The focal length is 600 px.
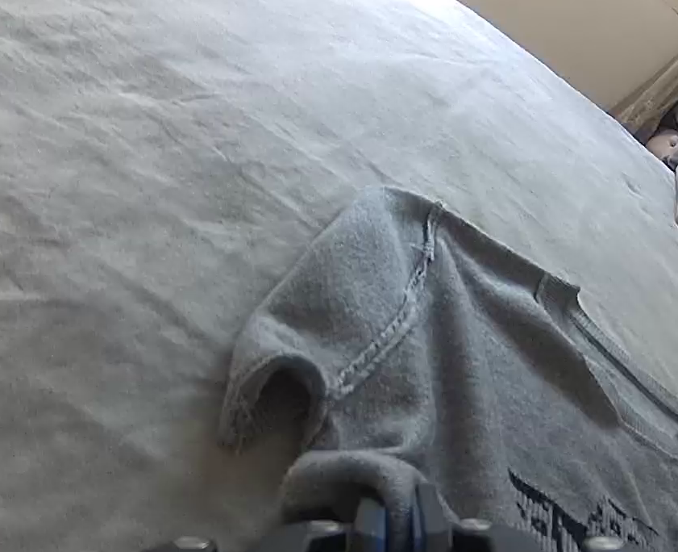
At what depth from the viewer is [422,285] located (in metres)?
0.312

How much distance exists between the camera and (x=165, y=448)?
183mm

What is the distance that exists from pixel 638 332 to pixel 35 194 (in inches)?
17.58

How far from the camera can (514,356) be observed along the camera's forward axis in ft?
1.070

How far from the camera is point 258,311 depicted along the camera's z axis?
0.771 ft

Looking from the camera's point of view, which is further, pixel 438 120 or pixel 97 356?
pixel 438 120

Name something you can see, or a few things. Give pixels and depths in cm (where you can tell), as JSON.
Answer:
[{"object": "grey knit sweater", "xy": [484, 352]}, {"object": "grey bed sheet", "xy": [39, 149], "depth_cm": 24.9}]

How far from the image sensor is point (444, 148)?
506 millimetres

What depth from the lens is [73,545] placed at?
0.144m

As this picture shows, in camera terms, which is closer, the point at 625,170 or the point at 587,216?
the point at 587,216

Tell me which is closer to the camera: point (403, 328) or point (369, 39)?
point (403, 328)

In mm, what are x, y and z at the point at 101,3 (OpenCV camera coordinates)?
(-174, -201, 384)

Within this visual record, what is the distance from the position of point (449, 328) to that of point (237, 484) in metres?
0.142

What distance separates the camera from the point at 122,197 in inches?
10.06

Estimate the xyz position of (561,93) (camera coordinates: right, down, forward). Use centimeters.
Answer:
(43.1, -37.4, 110.5)

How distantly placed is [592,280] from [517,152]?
19.4 cm

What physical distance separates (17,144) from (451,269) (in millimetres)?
239

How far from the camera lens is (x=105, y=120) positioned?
291 mm
